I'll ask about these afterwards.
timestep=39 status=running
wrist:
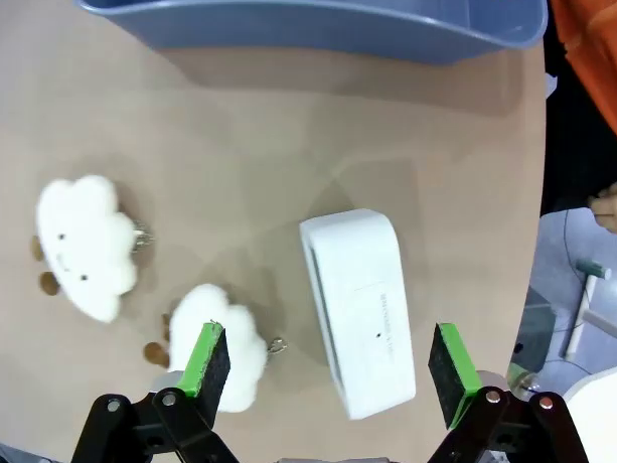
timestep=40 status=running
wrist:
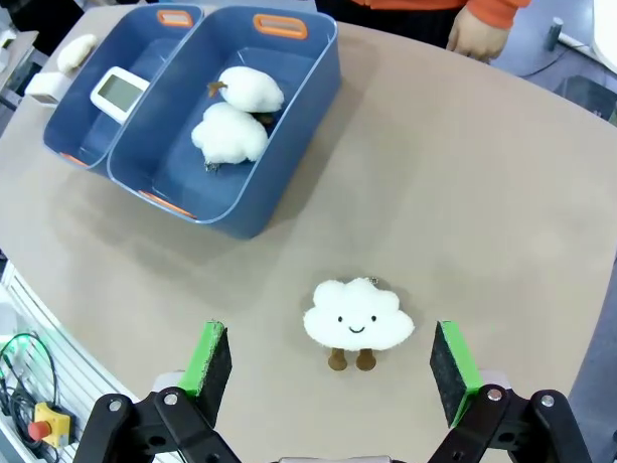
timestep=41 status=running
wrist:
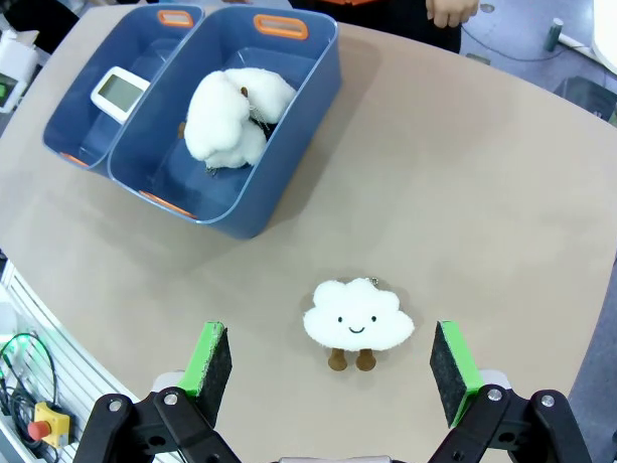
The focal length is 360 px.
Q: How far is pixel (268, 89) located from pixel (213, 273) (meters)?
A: 0.225 m
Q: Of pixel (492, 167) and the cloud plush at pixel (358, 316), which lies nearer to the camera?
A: the cloud plush at pixel (358, 316)
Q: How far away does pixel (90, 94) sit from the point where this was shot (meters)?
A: 0.506 m
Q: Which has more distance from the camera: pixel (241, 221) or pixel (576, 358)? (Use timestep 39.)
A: pixel (576, 358)
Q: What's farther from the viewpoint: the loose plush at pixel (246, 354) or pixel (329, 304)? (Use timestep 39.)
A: the loose plush at pixel (246, 354)
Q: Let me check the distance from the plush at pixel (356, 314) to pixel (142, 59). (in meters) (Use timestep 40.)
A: 0.562 m
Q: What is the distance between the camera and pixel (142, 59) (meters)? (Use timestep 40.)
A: 0.557 m
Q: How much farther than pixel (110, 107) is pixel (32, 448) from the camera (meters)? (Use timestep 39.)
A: 0.035 m
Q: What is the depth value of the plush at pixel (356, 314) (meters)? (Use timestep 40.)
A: 0.329 m
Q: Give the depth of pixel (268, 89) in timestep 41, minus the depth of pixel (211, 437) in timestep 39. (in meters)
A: 0.324 m
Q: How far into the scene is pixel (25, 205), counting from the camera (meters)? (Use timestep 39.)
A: 0.235 m
